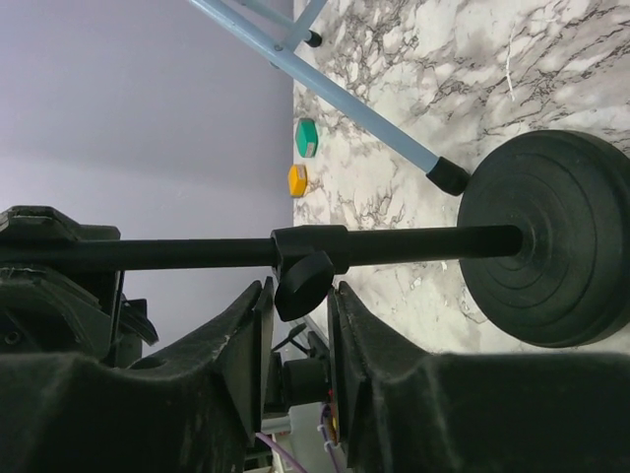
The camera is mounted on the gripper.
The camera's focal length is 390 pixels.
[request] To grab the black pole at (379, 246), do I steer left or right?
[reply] The answer is right.
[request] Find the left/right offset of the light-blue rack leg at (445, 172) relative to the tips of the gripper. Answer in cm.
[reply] Approximately 9.1 centimeters to the right.
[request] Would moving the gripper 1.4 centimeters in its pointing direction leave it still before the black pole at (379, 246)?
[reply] Yes.
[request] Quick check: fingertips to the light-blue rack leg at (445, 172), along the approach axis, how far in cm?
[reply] I'd say 11.6 centimeters.
